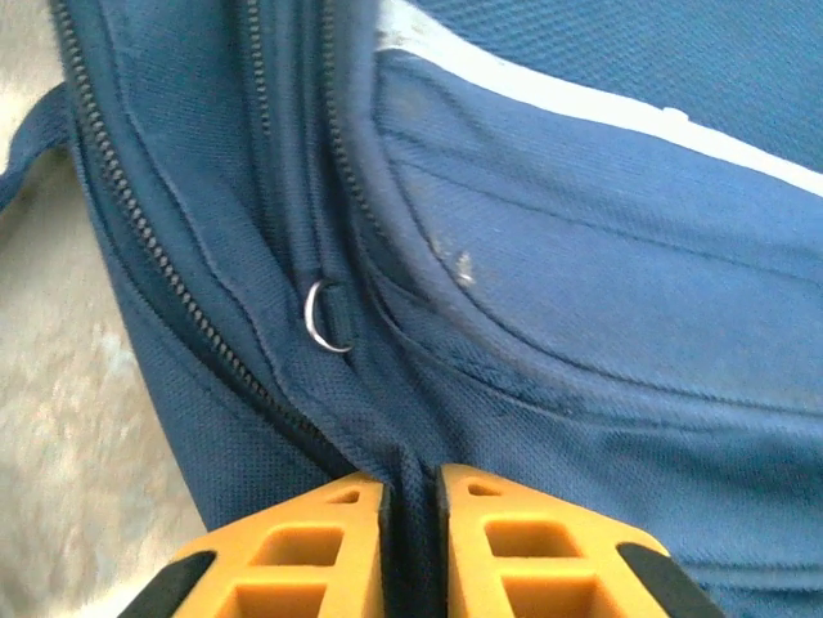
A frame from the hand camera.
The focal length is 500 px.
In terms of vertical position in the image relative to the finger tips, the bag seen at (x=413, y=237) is further up.
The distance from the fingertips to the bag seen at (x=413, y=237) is 5 cm.
